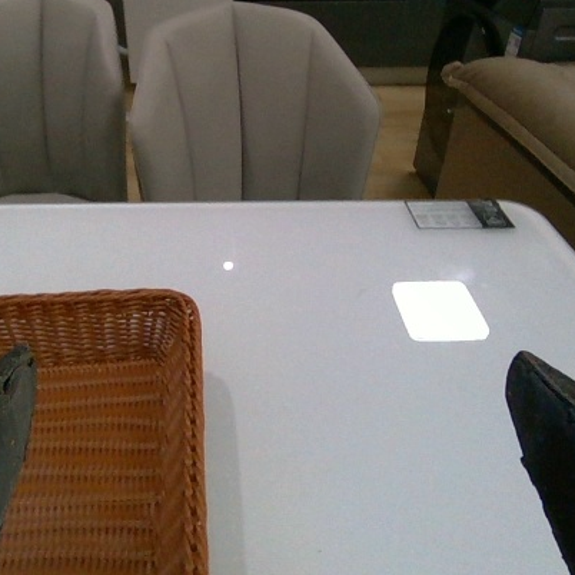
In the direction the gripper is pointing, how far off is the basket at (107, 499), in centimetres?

The basket at (107, 499) is 18.8 cm ahead.

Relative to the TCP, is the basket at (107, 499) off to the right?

no

